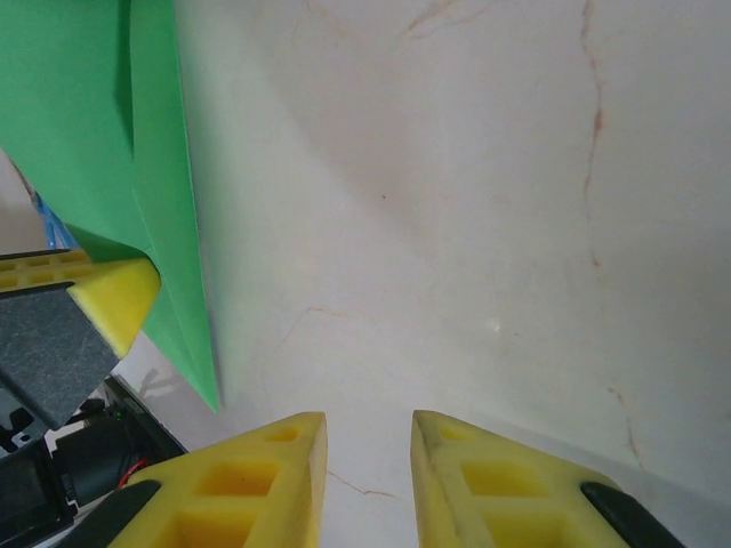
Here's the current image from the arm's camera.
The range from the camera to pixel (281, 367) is 0.177 m.
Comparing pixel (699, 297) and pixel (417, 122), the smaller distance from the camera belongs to pixel (699, 297).
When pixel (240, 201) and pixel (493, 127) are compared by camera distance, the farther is pixel (240, 201).
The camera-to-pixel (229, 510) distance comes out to 0.059 m.
